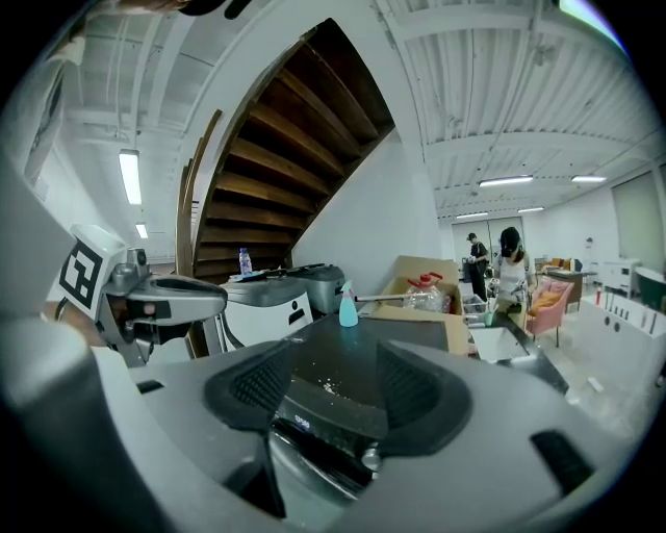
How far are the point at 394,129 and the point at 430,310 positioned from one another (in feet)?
5.932

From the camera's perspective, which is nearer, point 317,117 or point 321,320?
point 321,320

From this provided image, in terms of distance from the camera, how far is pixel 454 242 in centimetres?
492.5

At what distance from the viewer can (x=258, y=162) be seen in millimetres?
968

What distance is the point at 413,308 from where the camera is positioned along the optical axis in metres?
0.872

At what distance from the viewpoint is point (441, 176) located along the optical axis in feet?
8.374

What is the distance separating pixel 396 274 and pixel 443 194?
3.249m

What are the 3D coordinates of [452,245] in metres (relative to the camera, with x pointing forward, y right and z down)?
(4.967, 4.431, -0.635)

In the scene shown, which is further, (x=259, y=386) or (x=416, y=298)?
(x=416, y=298)

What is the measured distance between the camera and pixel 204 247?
1.357 m

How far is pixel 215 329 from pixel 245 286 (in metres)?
0.331

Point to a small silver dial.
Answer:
(369, 455)

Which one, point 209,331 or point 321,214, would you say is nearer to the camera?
point 209,331

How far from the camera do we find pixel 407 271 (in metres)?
1.375

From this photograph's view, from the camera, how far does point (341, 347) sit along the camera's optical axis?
50.2 centimetres

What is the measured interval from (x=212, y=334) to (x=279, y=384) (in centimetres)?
104.7

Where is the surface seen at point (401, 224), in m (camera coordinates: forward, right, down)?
(1.500, 0.701, -0.387)

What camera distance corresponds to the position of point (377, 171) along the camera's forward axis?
1515mm
